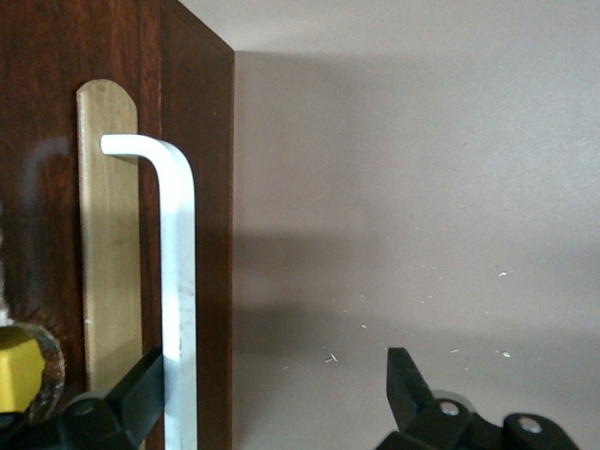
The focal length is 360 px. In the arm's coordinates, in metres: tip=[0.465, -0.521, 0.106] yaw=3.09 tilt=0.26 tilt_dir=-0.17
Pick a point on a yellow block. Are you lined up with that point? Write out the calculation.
Yellow block: at (22, 360)
Going straight down, the gripper lands at: (329, 302)
Offset right in the image ≈ -0.070 m
Offset up in the image ≈ 0.022 m, ignoring height (the point only appears below the landing spot because of the viewpoint)
Image right, in the arm's axes = (cos(yaw), sin(yaw)) = (cos(3.09), sin(3.09)) = (-0.999, 0.052)
Image up, in the arm's axes = (-sin(yaw), cos(yaw)) = (-0.052, -0.999)
Move = offset right × image right + offset up × image up = -0.070 × (-0.999, 0.052) + 0.022 × (-0.052, -0.999) = (0.069, -0.026) m
New position = tip + move = (0.465, -0.521) + (0.069, -0.026) = (0.534, -0.547) m
Distance to move = √(0.069² + (-0.026)²) = 0.074 m
Lined up (within 0.02 m)? 0.074 ≥ 0.02, so no
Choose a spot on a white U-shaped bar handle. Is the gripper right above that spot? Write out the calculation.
White U-shaped bar handle: at (175, 180)
Going straight down, the gripper lands at: (329, 302)
Offset right in the image ≈ -0.026 m
Offset up in the image ≈ 0.083 m
Image right, in the arm's axes = (cos(yaw), sin(yaw)) = (cos(3.09), sin(3.09)) = (-0.999, 0.052)
Image up, in the arm's axes = (-sin(yaw), cos(yaw)) = (-0.052, -0.999)
Move = offset right × image right + offset up × image up = -0.026 × (-0.999, 0.052) + 0.083 × (-0.052, -0.999) = (0.022, -0.084) m
New position = tip + move = (0.465, -0.521) + (0.022, -0.084) = (0.487, -0.605) m
Distance to move = √(0.022² + (-0.084)²) = 0.087 m
Lined up (within 0.02 m)? 0.087 ≥ 0.02, so no
